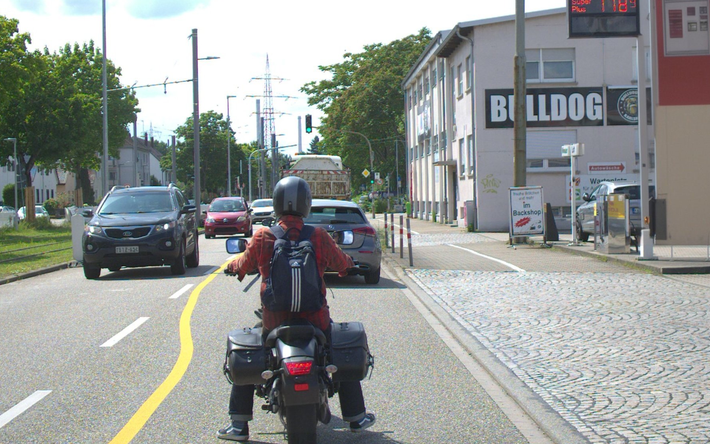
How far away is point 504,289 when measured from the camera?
20851 mm

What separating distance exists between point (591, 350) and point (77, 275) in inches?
615

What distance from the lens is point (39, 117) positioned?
242 feet

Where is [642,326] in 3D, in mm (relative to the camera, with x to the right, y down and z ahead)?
(3085, 1113, 14652)

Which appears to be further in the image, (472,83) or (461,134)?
(461,134)

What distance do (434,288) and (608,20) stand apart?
6.87 metres

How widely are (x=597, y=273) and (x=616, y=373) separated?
12.0m

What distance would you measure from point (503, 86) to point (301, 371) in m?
42.6

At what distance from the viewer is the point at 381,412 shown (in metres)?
9.73

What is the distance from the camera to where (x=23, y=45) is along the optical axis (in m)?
60.0

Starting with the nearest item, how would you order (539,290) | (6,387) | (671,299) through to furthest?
(6,387), (671,299), (539,290)

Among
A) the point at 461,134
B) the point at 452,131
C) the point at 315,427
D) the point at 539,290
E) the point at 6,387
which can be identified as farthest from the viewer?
the point at 452,131

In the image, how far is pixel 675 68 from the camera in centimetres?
2520

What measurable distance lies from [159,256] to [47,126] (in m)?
50.4

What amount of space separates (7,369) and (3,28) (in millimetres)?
47201

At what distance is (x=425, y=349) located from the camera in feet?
44.7

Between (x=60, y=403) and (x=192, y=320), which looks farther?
(x=192, y=320)

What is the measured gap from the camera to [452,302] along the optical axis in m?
18.8

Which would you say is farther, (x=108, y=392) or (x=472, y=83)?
(x=472, y=83)

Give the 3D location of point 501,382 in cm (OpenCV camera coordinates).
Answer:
(122, 133, 1137)

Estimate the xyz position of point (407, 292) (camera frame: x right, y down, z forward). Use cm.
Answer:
(81, 108, 2098)

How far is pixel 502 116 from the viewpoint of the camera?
49209 millimetres

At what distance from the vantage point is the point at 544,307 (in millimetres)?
17515
